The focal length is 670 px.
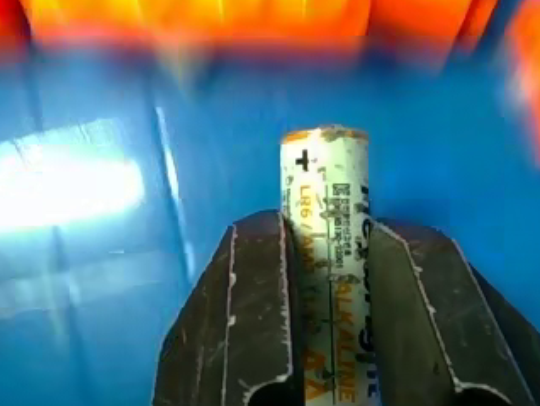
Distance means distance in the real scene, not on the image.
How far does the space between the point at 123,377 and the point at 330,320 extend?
6.0 centimetres

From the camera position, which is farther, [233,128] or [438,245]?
[233,128]

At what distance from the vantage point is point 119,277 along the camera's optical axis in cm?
15.0

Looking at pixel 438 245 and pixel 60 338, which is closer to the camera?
pixel 438 245

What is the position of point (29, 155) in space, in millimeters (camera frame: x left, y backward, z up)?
(56, -156, 11)

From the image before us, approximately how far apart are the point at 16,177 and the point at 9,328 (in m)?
0.034

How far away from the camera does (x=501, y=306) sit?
78mm

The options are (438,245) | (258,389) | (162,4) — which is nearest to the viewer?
(258,389)

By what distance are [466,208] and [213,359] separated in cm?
10.0

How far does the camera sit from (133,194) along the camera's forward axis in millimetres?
154

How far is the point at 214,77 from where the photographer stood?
0.524ft

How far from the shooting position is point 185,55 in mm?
157

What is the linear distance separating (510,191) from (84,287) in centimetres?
10.0

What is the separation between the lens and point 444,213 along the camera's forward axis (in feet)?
0.500

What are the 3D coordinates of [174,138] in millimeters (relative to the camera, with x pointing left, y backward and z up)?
(22, -157, 15)

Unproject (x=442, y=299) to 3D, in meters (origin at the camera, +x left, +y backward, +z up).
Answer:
(-0.020, -0.076, -0.011)

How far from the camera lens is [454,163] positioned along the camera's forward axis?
0.155 meters

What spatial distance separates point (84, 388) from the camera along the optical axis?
14.4 cm

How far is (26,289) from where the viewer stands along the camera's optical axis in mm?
150

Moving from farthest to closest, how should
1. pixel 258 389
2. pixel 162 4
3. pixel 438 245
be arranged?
pixel 162 4, pixel 438 245, pixel 258 389

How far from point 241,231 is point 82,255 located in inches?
2.48

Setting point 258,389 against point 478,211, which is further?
point 478,211

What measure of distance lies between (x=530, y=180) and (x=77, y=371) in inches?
4.38
